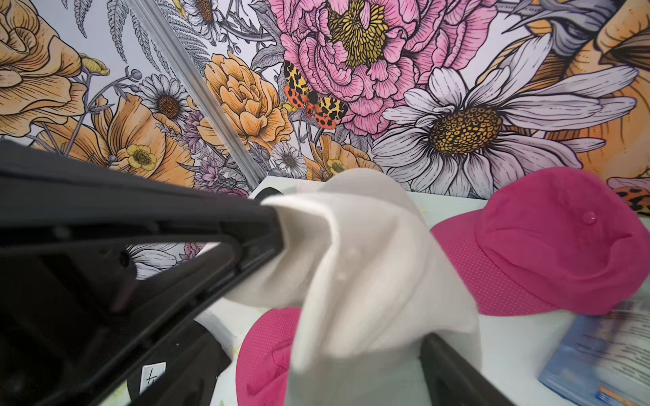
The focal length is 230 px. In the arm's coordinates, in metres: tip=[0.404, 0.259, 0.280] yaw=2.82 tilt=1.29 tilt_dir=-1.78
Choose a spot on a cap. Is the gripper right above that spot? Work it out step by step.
Cap: at (551, 248)
Where the gripper would land: (320, 341)
Offset right in the picture ≈ 0.217 m
Offset up in the picture ≈ 0.137 m
Picture right, in the arm's axes = (cos(yaw), sin(yaw)) = (cos(2.82), sin(2.82)) = (-0.949, 0.316)
Picture up, in the arm's axes = (-sin(yaw), cos(yaw)) = (-0.316, -0.949)
Move = offset right · picture right + offset up · picture up = 0.217 · (-0.949, 0.316) + 0.137 · (-0.316, -0.949) = (-0.249, -0.061) m
Goal = tip + move = (0.404, 0.259) + (-0.249, -0.061) = (0.155, 0.198) m
Length of the move = √((-0.249)² + (-0.061)²) = 0.256 m
Lined up (within 0.02 m)? 0.256 ≥ 0.02, so no
